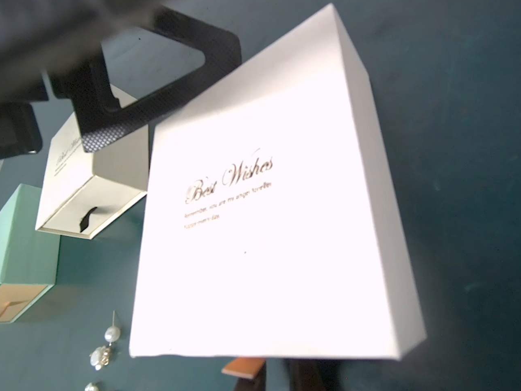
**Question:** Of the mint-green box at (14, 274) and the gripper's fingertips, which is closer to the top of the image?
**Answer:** the mint-green box at (14, 274)

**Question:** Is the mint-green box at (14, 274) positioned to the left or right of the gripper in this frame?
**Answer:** left

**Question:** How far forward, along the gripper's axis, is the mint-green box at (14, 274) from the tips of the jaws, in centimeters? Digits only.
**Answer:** 11.4

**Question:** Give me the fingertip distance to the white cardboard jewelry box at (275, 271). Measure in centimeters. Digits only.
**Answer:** 3.9

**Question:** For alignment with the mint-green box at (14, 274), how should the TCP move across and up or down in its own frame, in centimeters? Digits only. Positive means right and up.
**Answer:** [-21.1, -6.1]

